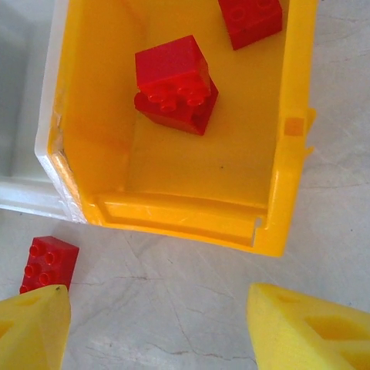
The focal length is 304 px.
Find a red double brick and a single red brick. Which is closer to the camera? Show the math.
Red double brick: pixel (175, 84), depth ~ 15.4 cm
Single red brick: pixel (49, 264), depth ~ 22.3 cm
Compare the depths: 15.4 < 22.3
Closer to the camera: red double brick
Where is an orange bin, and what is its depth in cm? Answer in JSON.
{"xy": [179, 212], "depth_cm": 16.7}
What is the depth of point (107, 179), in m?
0.199
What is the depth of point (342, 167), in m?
0.175
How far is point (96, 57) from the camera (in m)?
0.175
